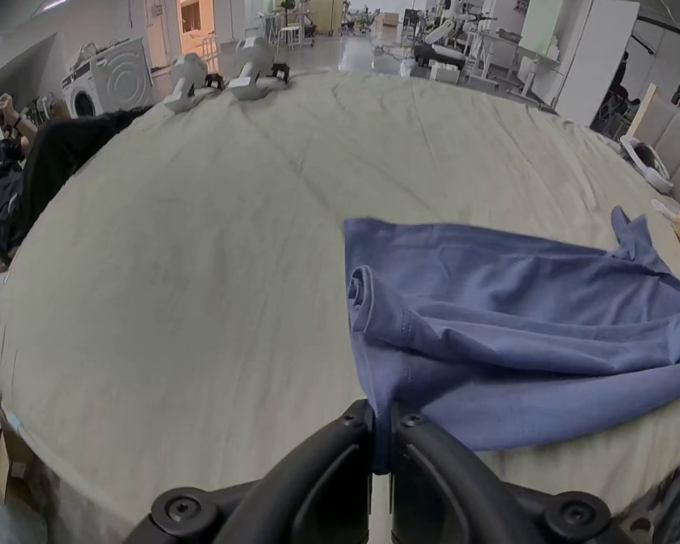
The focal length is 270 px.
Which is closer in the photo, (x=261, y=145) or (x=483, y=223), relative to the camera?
(x=483, y=223)

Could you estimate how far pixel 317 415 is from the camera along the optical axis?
0.604 feet

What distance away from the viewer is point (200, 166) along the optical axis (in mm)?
406

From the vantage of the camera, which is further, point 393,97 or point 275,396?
point 393,97

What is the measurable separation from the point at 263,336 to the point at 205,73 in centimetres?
88.6

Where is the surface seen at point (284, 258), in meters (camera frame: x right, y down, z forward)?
(-0.058, -0.014, 0.278)

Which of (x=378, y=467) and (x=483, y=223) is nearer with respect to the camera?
(x=378, y=467)

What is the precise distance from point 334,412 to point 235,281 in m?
0.154

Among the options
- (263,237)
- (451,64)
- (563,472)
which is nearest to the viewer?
(563,472)

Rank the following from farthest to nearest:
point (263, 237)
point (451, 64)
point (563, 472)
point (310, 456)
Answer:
1. point (451, 64)
2. point (263, 237)
3. point (563, 472)
4. point (310, 456)

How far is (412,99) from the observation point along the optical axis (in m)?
0.619

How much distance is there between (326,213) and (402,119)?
1.177 feet

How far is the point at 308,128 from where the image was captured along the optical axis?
480 millimetres

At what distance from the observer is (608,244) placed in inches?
12.32

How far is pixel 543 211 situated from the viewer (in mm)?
349

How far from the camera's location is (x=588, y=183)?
1.408 ft

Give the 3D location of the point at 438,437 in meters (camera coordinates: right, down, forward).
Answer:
(0.029, 0.051, 0.069)

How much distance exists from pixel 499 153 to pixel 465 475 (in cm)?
57.5

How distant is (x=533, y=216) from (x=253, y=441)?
0.450 meters

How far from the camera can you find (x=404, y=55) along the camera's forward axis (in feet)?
10.880

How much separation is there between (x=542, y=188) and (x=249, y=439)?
56.0cm

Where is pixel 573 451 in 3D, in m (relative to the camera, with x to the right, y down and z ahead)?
(0.193, 0.154, 0.137)

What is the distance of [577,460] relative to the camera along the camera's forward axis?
13.1 cm
